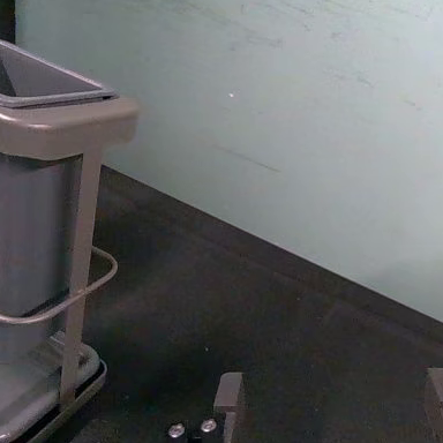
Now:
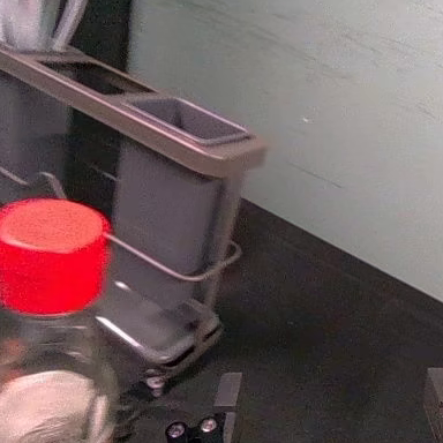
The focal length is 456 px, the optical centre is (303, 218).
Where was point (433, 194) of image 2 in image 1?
[377, 174]
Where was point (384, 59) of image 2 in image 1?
[317, 22]
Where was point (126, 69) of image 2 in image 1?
[15, 39]
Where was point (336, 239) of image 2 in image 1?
[273, 228]
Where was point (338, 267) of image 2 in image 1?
[271, 267]
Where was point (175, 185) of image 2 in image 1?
out of view
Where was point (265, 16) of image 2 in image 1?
out of view
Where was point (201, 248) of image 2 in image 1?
[46, 271]
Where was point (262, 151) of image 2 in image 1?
[130, 119]
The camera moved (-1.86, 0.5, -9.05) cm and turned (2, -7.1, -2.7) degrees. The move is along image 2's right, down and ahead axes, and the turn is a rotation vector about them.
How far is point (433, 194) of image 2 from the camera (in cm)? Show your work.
Match in image 1: (377, 174)
Lens distortion: small
Without the rotation = (377, 174) rotated by (-2, 7.1, 2.7) degrees = (438, 194)
Shift in x = 438 − 433 = 5 px, too small to triangulate
Depth by eye ≈ 76.8 cm
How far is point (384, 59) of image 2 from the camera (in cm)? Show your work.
Match in image 1: (317, 22)
Lens distortion: small
Without the rotation = (317, 22) rotated by (-2, 7.1, 2.7) degrees = (382, 40)
Shift in y = 40 − 59 = -19 px
Pixels from centre = 40 − 218 = -178 px
Depth = (focal length × move down − pixels from centre × move ahead) ÷ shift = (456 × 0.5 − (-178) × (-9.05)) ÷ (-19) = (228 − 1610.9) ÷ (-19) = -1382.9 ÷ (-19) = 72.8 cm
